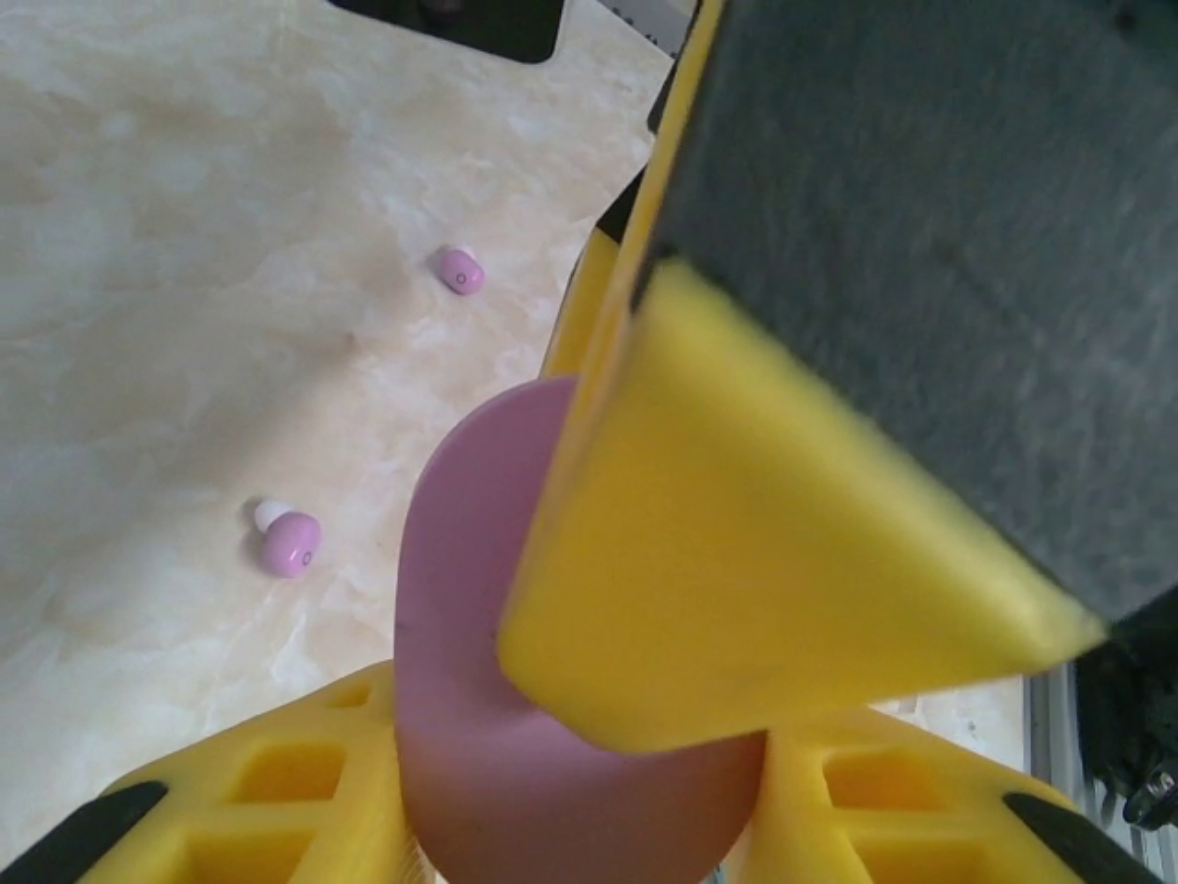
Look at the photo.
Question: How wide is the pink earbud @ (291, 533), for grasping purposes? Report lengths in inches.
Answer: 0.8in

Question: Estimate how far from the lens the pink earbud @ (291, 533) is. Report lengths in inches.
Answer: 9.0in

